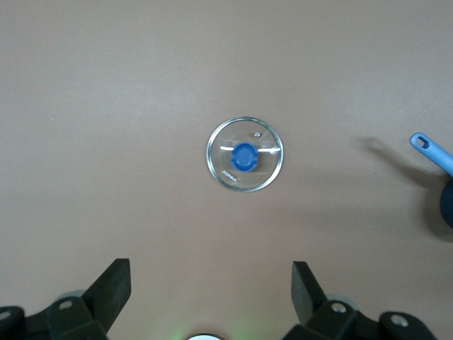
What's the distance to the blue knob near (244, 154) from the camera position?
57.6 cm
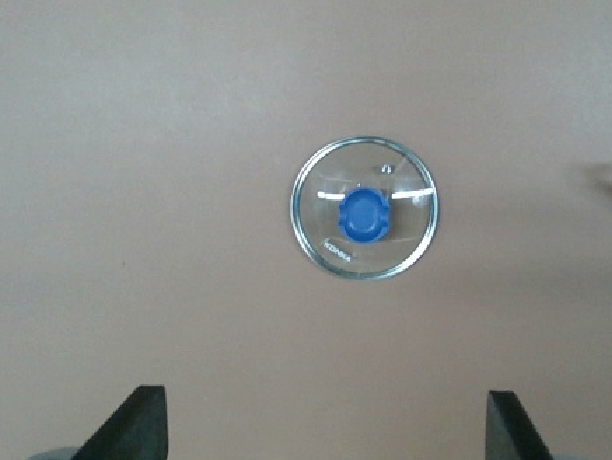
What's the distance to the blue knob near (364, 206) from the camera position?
58.9 cm
